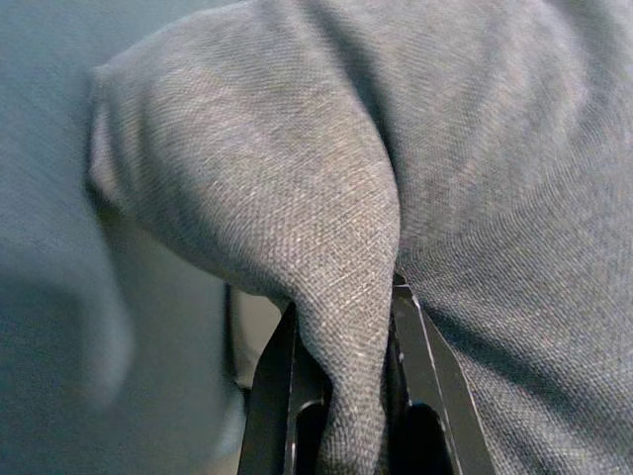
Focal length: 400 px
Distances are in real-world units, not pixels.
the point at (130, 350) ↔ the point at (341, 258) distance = 18 centimeters
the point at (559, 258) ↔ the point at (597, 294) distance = 1 centimeter
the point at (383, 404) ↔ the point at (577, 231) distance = 6 centimeters
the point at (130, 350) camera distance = 21 centimeters
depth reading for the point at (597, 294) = 9 centimeters
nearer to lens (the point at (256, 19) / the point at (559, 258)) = the point at (559, 258)
